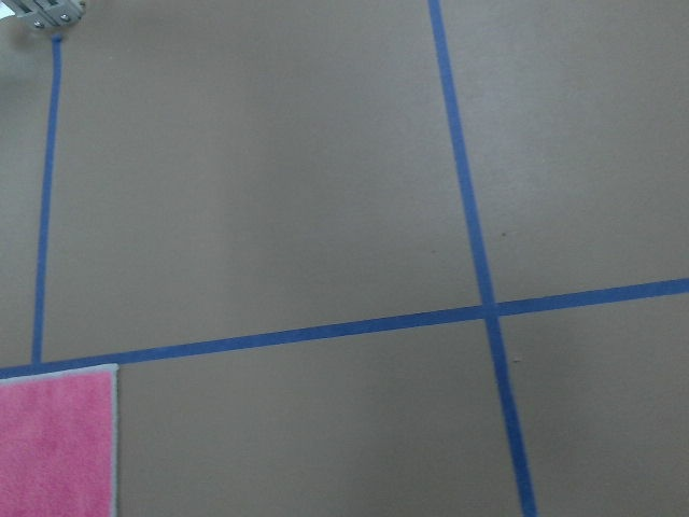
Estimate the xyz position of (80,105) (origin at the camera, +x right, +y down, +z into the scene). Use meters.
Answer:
(-0.273, -0.157, 0.512)

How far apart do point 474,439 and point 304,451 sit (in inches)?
4.90

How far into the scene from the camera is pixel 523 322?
0.361 meters

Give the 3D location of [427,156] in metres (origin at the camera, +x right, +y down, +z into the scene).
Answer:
(0.069, -0.083, 0.411)

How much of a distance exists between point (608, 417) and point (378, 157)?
0.847ft

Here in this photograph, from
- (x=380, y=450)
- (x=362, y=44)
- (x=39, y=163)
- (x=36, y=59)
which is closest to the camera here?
(x=380, y=450)

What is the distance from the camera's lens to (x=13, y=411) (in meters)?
0.432

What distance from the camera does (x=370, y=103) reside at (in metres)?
0.436

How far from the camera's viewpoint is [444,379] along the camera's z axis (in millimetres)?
363

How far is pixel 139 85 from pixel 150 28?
68mm

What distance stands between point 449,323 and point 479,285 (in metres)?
0.037

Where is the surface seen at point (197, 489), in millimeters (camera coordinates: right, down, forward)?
(-113, 179, 382)

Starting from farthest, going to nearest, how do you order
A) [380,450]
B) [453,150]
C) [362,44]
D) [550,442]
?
[362,44] → [453,150] → [380,450] → [550,442]

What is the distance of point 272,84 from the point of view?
0.465 metres

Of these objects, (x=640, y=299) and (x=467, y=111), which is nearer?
(x=640, y=299)

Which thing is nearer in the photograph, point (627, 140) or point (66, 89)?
point (627, 140)

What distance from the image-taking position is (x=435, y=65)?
0.432 metres

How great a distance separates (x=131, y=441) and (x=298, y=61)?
0.362 metres

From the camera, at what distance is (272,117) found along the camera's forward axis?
455mm

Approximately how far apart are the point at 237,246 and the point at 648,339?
1.053 feet

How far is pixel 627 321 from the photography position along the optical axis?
13.63 inches

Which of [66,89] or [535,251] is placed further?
[66,89]

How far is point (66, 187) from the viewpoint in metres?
0.488
